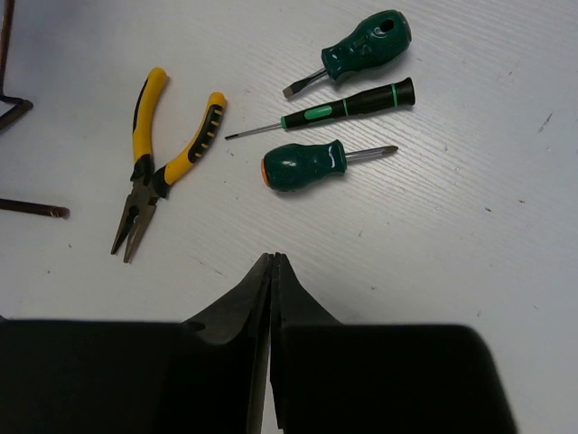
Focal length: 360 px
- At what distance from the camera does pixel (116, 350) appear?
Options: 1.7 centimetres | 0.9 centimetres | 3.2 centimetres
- 3.2 centimetres
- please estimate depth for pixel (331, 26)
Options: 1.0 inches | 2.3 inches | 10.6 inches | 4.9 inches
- 10.6 inches
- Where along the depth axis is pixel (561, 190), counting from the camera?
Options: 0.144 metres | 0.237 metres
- 0.237 metres
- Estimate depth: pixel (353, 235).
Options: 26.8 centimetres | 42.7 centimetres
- 26.8 centimetres
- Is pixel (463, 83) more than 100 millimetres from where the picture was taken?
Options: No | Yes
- Yes
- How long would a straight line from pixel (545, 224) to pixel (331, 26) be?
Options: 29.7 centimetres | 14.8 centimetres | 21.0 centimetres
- 21.0 centimetres
